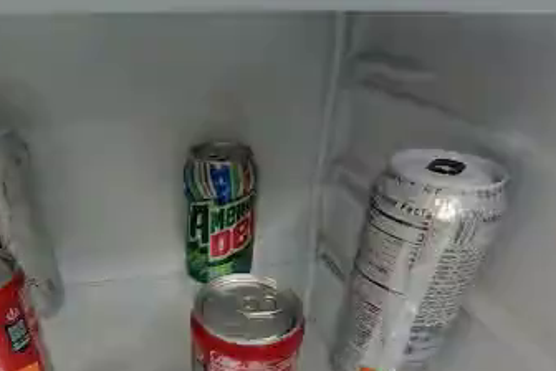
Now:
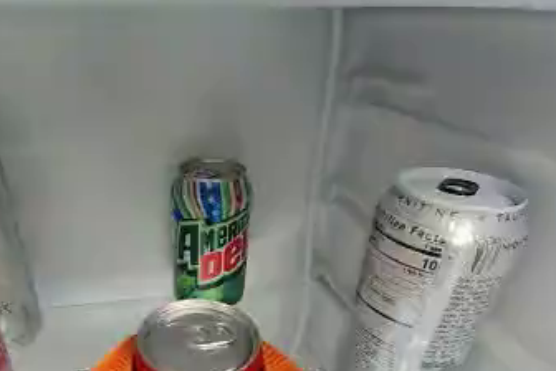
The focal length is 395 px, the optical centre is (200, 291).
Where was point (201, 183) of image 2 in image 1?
[211, 165]
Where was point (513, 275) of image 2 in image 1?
[496, 247]
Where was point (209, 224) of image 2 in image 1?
[219, 204]
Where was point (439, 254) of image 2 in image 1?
[426, 227]
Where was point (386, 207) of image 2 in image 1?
[381, 187]
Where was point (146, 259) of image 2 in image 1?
[159, 237]
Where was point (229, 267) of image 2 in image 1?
[237, 244]
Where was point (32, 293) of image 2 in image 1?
[56, 269]
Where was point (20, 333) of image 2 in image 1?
[44, 306]
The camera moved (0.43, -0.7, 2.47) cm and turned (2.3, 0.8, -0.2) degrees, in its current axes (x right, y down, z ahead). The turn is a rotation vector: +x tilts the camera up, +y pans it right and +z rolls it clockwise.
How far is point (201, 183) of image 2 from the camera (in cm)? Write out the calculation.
In image 1: (211, 165)
Lens distortion: small
Corrected for the turn = (211, 165) rotated by (-2.3, -0.8, 0.2) degrees = (206, 182)
Disparity in x = 206 - 201 = 5 px, too small to triangulate
Depth by eye ~ 29.5 cm
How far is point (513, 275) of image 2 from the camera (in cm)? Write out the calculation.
In image 1: (496, 247)
Lens distortion: small
Corrected for the turn = (496, 247) rotated by (-2.3, -0.8, 0.2) degrees = (487, 264)
Disparity in x = 487 - 513 = -26 px
Pixels from centre = 487 - 200 = 287 px
Depth = (focal length * move right - pixels from centre * move ahead) / disparity = (395 * 0.43 - 287 * 2.47) / (-26) = (169.85 - 708.89) / (-26) = -539.04 / (-26) = 20.7 cm
